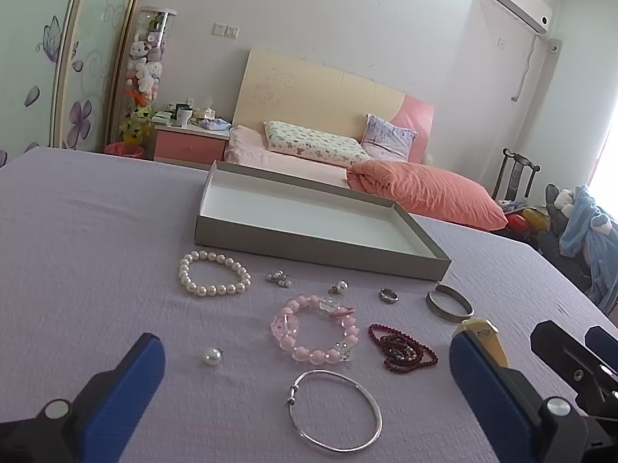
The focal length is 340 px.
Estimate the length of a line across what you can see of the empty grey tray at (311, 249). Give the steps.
True size ≈ 34.0 cm
Edge pixels: (200, 201), (436, 241)
Apparent size = √((436 − 200)² + (241 − 201)²) = 239 px
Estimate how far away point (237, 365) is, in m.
0.235
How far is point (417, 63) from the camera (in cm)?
230.1
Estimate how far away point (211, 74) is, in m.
2.044
